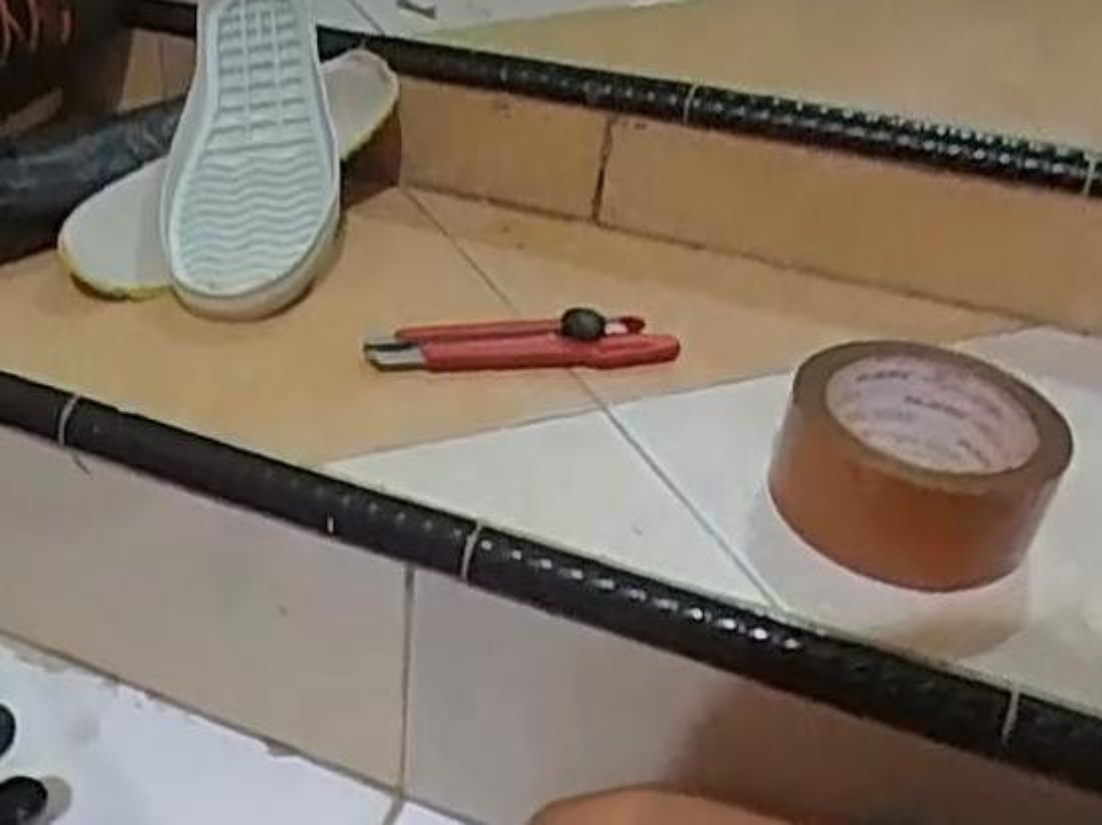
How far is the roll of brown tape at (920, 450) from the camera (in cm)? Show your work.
Endpoints: (768, 467), (1068, 465)
Actual size ~ 12.1 cm
Apparent size = sqrt((1068 - 768)**2 + (467 - 465)**2) = 300 px
Focal length ~ 1230 px
Depth = focal length * actual size / apparent size = 1230 * 12.1 / 300 = 49.6 cm
